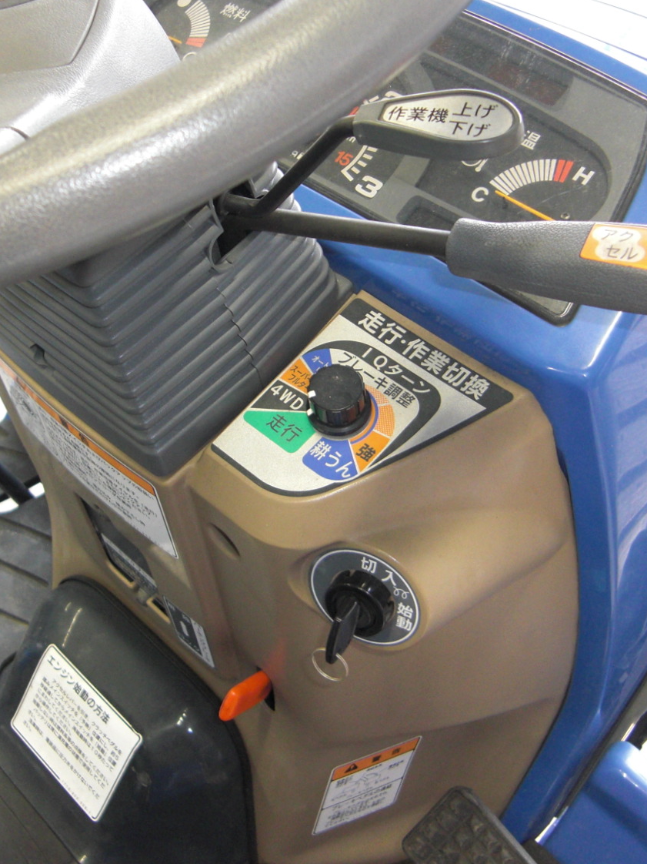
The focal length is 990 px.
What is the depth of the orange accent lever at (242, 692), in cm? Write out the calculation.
Edge pixels: (218, 712), (270, 680)
Actual span ≈ 3.8 cm
Span in pixels = √((270 - 218)² + (712 - 680)²) = 61 px
Distance = focal length · actual span / span in pixels = 990 · 3.8 / 61 = 61.7 cm
